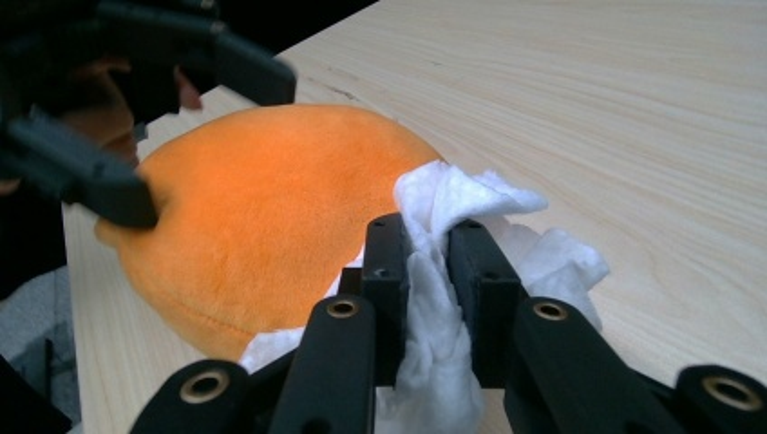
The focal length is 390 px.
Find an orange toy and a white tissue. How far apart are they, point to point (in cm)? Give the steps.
Orange toy: at (272, 181), depth ≈ 11.7 cm
White tissue: at (435, 404), depth ≈ 7.7 cm
Gap across the image ≈ 6.4 cm
Depth gap = 11.7 - 7.7 = 4.0 cm
Total distance = sqrt(gap across the image^2 + depth gap^2) = sqrt(6.4^2 + 4.0^2) = 7.5 cm
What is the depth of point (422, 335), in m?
0.081
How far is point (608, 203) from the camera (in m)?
0.202
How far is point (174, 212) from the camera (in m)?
0.129
